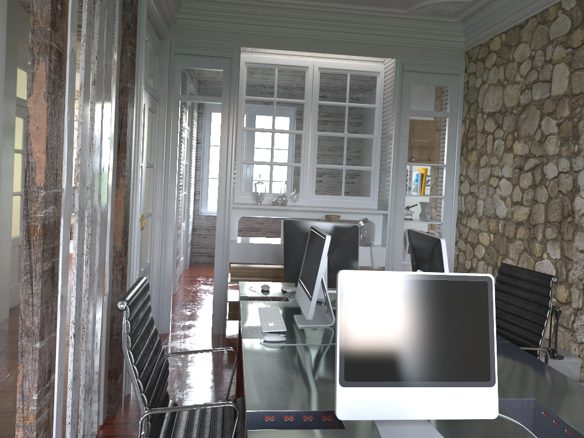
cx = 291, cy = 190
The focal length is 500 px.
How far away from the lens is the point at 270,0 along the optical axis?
4.30 m

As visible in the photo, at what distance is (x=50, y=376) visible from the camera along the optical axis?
1.86 metres

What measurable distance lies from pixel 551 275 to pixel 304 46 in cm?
297

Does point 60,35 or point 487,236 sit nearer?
point 60,35

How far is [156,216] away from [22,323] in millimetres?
2745

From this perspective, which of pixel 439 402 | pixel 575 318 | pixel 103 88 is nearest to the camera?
pixel 439 402

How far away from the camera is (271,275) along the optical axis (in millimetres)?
4692

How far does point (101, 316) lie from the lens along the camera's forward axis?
275 centimetres

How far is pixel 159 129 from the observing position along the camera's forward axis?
14.5ft

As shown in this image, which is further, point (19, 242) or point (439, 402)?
point (19, 242)

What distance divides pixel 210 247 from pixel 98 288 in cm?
576

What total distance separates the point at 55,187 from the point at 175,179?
2783 millimetres

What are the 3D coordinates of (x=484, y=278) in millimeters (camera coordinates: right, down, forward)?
(583, 266, 1529)

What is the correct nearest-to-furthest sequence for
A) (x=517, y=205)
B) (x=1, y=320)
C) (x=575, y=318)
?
1. (x=575, y=318)
2. (x=517, y=205)
3. (x=1, y=320)

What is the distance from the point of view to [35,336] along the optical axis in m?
1.73

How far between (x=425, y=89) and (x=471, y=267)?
2343 millimetres

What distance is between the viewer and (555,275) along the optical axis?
3.40 meters

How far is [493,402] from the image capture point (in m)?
1.48

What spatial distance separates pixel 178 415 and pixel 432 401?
3.97ft

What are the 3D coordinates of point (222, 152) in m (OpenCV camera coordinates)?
(-0.64, -0.35, 4.64)

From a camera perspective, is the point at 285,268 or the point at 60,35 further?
the point at 285,268

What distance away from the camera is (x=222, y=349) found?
230 centimetres

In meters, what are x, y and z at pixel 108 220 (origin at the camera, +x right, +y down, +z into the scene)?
(-1.04, 0.17, 2.85)
